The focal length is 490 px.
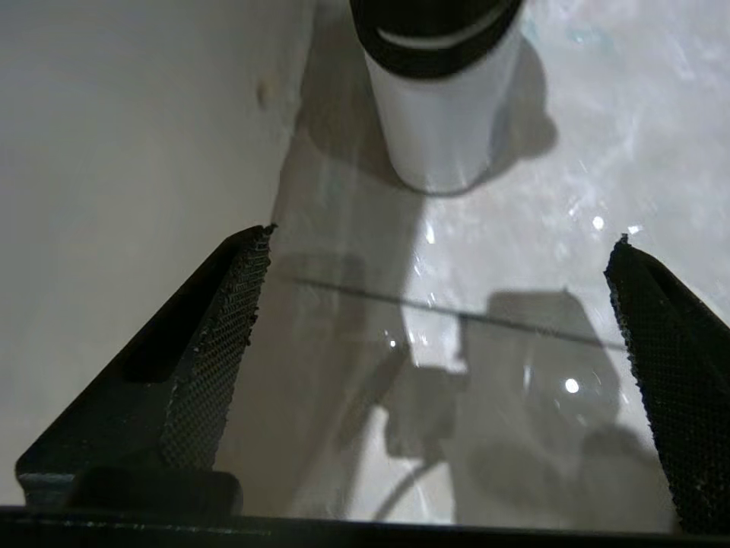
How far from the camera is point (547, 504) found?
241 millimetres

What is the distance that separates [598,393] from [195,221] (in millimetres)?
218

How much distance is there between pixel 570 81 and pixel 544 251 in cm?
9.7

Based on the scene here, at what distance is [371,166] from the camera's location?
276mm

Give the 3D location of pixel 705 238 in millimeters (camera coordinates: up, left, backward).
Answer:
(18, -176, -239)

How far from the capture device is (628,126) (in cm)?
25.2

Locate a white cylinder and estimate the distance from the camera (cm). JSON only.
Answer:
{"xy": [439, 114], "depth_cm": 19.4}

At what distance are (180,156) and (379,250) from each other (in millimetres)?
110

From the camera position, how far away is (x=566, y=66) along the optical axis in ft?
0.869

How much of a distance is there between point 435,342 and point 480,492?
0.265ft

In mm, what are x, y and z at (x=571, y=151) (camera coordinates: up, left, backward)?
(66, -112, -257)

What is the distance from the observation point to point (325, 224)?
0.277 m

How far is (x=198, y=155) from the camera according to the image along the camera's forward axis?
22.8 cm

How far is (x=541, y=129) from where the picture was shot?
26.3 centimetres

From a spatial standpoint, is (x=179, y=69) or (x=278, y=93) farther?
(x=278, y=93)

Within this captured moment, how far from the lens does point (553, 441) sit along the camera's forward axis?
243 millimetres
